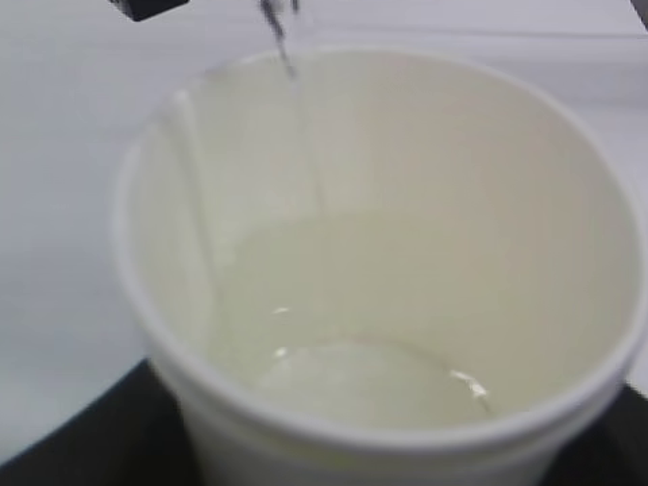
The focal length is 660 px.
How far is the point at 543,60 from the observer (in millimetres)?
354

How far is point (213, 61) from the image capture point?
0.366 m

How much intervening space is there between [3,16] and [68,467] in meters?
0.415

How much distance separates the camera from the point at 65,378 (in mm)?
218

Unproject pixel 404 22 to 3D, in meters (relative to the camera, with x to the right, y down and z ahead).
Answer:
(0.049, -0.134, 0.393)

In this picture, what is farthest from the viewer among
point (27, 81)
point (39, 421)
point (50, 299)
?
point (27, 81)

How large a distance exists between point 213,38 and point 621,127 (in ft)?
0.753

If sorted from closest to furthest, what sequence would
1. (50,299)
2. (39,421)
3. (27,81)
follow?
(39,421)
(50,299)
(27,81)

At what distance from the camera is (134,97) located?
34.1cm

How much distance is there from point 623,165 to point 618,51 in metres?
0.107

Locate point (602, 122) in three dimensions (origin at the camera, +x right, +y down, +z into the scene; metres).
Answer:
(0.133, -0.058, 0.310)

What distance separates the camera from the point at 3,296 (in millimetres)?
245

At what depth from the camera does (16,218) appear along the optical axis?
27.6cm

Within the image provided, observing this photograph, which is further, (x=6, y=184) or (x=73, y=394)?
(x=6, y=184)

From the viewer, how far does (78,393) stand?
214 millimetres

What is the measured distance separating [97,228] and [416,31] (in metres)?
0.219

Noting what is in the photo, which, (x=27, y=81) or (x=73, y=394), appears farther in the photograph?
(x=27, y=81)

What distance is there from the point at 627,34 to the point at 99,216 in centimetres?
30.3

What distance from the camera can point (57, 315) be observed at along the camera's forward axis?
0.238 m

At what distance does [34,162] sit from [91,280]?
8.5 centimetres

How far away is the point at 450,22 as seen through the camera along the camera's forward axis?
0.391 m

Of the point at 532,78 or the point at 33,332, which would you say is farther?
the point at 532,78

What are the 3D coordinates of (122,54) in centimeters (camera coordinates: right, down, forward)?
(-11.3, -10.6, 37.4)
